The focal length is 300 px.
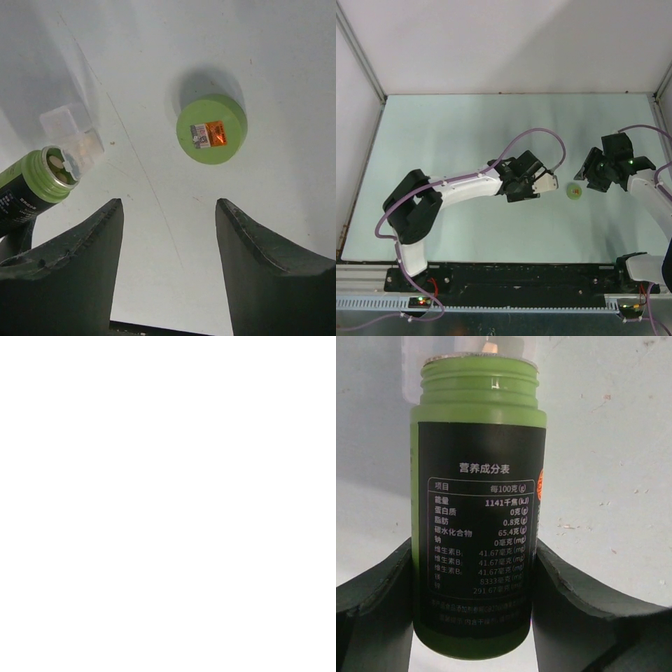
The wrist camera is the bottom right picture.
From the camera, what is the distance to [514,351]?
0.14 meters

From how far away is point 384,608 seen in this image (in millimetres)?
70

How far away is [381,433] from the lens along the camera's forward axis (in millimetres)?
186

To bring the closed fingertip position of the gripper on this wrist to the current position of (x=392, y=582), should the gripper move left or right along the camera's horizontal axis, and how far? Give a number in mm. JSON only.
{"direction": "left", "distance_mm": 20}

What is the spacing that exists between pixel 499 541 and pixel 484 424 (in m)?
0.04

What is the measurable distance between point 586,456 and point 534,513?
0.216 feet

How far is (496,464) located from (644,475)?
3.75 inches

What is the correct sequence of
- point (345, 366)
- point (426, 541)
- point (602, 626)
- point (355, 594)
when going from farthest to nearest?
point (345, 366) > point (426, 541) > point (355, 594) > point (602, 626)

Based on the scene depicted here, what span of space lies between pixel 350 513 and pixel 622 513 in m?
0.20

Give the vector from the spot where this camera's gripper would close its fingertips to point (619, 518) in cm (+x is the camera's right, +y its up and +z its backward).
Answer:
(7.6, 1.1, -2.0)

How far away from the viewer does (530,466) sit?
0.321ft

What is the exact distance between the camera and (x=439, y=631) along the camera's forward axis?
0.10 metres

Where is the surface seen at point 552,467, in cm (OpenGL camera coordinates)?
(2.6, 1.9, -16.5)

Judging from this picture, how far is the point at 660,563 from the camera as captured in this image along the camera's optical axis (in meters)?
0.17

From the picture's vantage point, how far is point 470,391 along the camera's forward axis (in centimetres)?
8.9

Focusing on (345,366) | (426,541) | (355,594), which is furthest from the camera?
(345,366)

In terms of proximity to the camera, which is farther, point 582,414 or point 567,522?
point 567,522

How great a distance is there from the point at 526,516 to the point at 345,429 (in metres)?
0.15

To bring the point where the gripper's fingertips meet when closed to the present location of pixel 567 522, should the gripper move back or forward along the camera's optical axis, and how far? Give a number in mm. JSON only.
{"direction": "forward", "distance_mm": 31}

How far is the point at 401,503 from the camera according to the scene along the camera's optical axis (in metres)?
0.21

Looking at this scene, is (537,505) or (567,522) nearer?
(537,505)

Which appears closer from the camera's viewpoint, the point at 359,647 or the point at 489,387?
the point at 359,647

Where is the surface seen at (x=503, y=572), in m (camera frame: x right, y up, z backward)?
(0.000, -0.023, -0.099)

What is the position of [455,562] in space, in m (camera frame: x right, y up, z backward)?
(-0.016, -0.019, -0.096)

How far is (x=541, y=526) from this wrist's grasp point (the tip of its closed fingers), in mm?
52

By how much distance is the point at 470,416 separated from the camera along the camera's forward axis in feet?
0.29

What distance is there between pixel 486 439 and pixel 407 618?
60 mm
